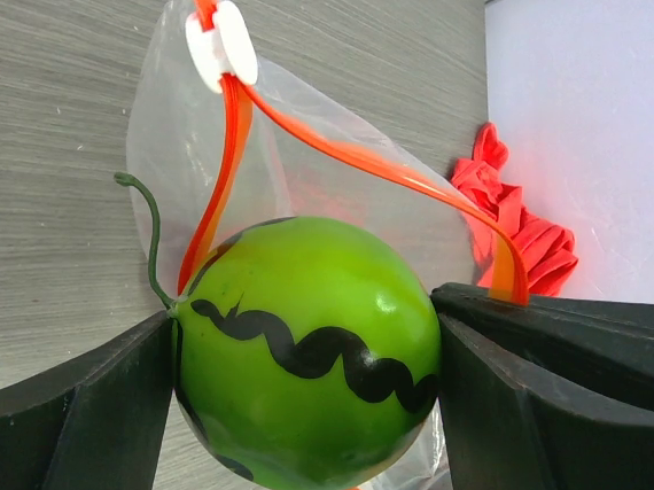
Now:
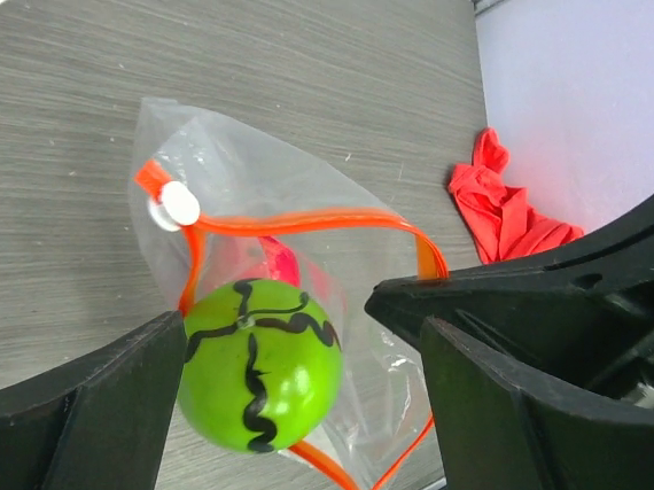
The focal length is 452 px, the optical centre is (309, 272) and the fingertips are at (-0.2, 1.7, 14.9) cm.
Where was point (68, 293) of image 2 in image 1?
[72, 281]
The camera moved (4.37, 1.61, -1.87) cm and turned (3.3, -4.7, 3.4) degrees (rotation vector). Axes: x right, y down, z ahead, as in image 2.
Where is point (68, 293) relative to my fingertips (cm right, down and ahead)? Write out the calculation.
Same point in image 1: (72, 281)
Lens distortion: small
Without the rotation = (72, 281) rotated by (-3.3, 4.7, -3.4) degrees = (118, 319)
Parallax in x = 118 − 68 = 50 px
Pixels from centre = 118 − 309 = -191 px
Depth = (focal length × move right − pixels from centre × move ahead) / parallax = (452 × 4.37 − (-191) × (-1.87)) / 50 = (1975.24 − 357.17) / 50 = 1618.07 / 50 = 32.4 cm
Right of the camera ≈ -17.5 cm
Down from the camera ≈ 1.5 cm
Offset = (right, down, depth) − fingertips = (-17.5, 1.5, 32.4) − (-0.2, 1.7, 14.9) = (-17.3, -0.2, 17.5) cm
Would the fingertips close on that exact spot? no
